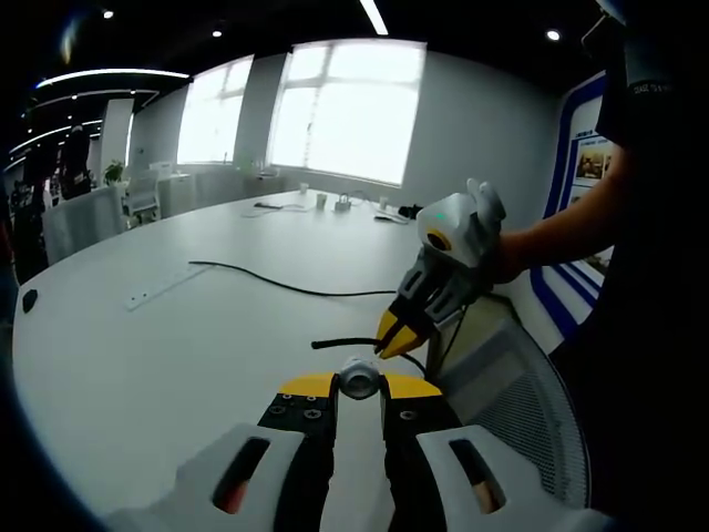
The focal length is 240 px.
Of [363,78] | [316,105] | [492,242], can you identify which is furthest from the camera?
[316,105]

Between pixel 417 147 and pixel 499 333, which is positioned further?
pixel 417 147

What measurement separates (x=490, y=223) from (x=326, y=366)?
312 millimetres

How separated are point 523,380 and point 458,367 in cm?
12.6

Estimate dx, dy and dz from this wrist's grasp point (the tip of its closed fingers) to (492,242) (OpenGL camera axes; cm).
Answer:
(12.5, 8.4, -8.2)

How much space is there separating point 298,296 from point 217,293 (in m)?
0.191

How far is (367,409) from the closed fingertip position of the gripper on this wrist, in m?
0.225

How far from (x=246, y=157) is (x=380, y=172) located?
1.948 metres

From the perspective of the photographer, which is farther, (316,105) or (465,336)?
(316,105)

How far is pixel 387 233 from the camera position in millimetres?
1143

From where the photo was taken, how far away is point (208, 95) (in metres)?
2.648

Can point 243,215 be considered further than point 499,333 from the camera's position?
Yes

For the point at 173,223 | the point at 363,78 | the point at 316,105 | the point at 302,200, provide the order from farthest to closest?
the point at 316,105 > the point at 363,78 > the point at 302,200 > the point at 173,223

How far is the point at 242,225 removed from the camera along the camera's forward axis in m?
0.896

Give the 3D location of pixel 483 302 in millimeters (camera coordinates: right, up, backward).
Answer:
(1378, -368, -2304)

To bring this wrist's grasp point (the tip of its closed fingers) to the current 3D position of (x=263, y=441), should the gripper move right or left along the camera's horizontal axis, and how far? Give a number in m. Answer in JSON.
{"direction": "left", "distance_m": 0.031}

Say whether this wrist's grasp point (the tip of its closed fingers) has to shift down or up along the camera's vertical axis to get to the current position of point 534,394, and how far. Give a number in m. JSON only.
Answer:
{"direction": "down", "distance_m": 0.086}

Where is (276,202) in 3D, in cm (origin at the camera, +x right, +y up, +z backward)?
(-52.8, 42.8, -141.0)

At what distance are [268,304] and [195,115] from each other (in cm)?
466.9

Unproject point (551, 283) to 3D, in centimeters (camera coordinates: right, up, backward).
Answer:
(163.4, -12.4, -149.0)

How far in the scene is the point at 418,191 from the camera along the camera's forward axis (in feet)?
7.234

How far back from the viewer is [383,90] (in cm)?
198.7

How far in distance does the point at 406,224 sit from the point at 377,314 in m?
1.027

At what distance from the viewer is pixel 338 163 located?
248.2 centimetres

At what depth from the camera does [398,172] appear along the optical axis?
7.509ft

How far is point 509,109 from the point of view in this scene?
5.042 feet

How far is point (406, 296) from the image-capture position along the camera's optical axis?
25.6 cm
